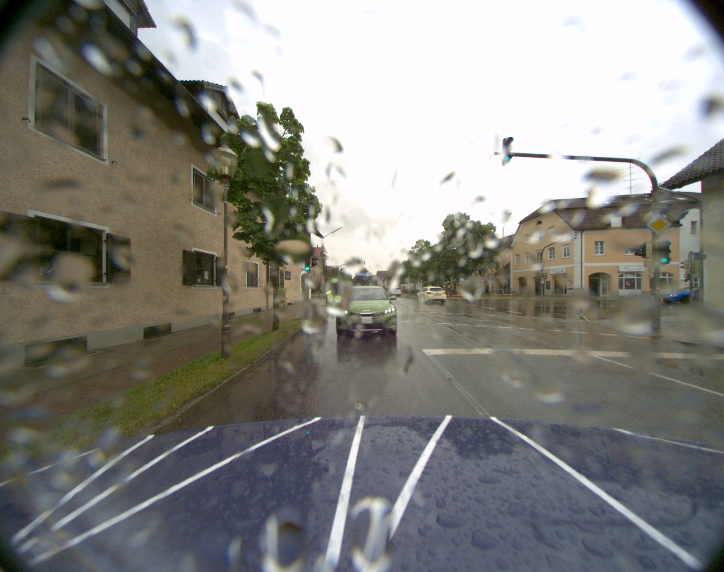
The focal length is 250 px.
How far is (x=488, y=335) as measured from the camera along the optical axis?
27.3 ft

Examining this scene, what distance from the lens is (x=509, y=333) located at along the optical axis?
28.3ft

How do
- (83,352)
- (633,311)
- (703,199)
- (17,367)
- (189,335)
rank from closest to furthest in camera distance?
(17,367), (83,352), (189,335), (703,199), (633,311)

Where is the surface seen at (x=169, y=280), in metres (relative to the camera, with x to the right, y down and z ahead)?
(-5.97, -0.25, 7.81)

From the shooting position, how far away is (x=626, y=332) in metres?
9.30

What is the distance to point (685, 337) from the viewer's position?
8.18 metres

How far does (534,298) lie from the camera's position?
30.8m

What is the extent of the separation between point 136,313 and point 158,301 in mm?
749

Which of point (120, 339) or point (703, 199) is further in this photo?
point (703, 199)

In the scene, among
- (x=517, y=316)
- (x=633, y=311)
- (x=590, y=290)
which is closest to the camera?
(x=633, y=311)

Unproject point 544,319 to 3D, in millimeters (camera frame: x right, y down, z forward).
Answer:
(24829, 4176, 34802)

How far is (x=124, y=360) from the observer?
5662mm

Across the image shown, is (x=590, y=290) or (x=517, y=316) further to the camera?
(x=517, y=316)

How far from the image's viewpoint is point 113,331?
6.12m

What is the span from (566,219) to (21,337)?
42.2m

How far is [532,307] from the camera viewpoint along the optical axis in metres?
37.5

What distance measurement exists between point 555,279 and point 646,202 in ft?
44.3

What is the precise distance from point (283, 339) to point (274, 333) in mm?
442

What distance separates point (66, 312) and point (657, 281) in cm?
5210

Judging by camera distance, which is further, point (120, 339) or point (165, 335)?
point (165, 335)

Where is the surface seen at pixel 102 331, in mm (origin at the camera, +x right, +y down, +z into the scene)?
(-6030, 994, 5871)

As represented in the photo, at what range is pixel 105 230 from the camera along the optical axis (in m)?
5.95

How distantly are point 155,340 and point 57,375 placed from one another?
308 centimetres
